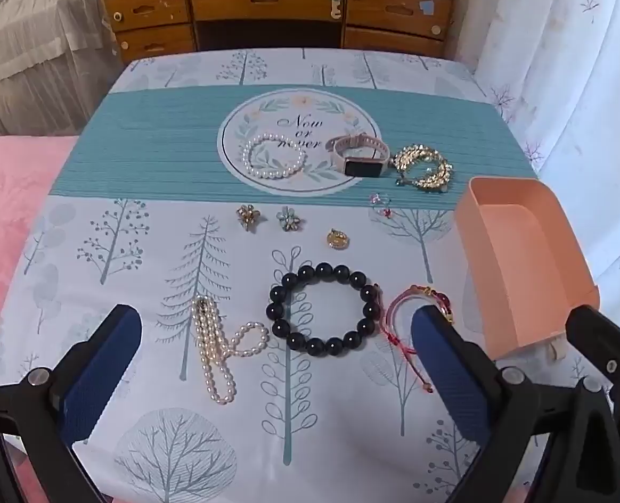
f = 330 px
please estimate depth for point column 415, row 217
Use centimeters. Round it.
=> about 33 cm
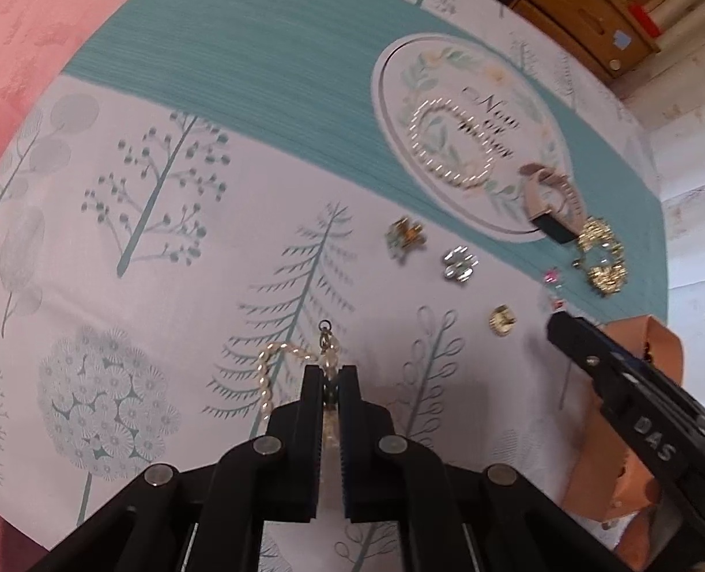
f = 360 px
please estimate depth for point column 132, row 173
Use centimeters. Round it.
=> about 17 cm
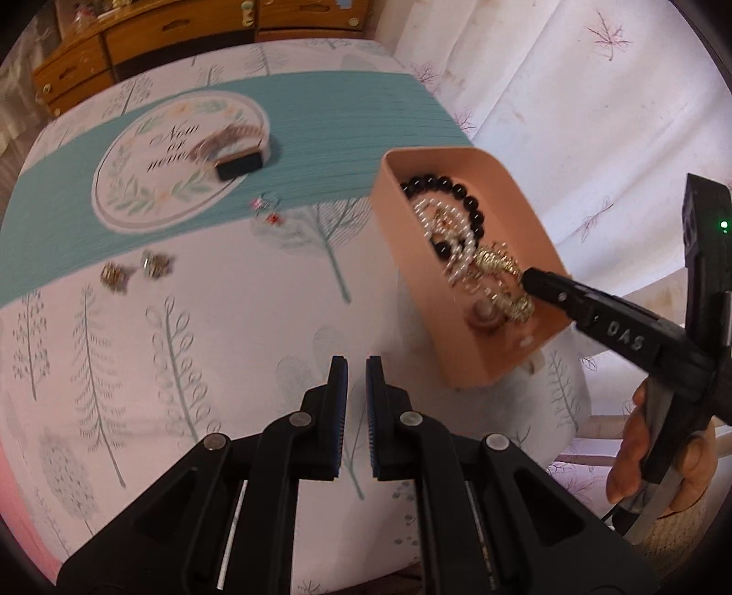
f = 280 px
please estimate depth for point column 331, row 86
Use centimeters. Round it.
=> about 28 cm
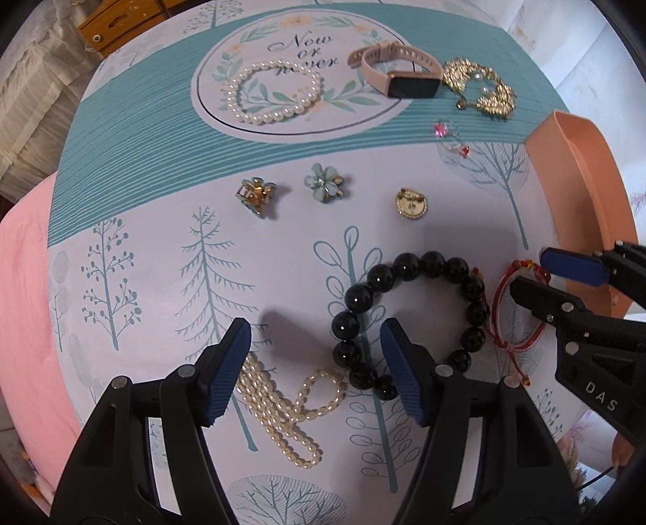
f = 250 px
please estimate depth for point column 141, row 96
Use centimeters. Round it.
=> about 17 cm
